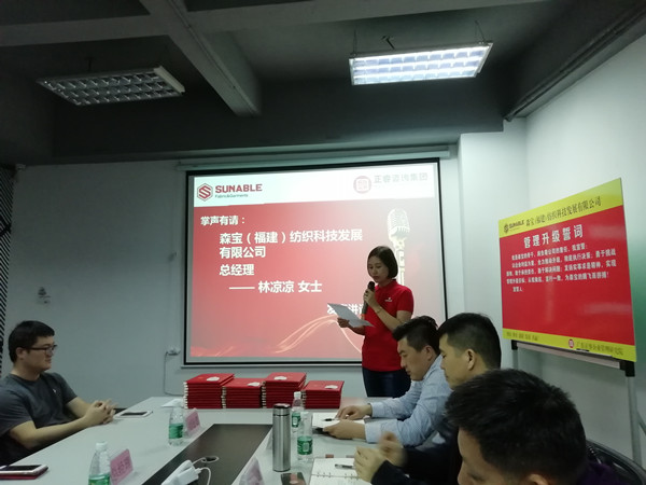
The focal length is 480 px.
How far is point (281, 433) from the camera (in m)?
1.684
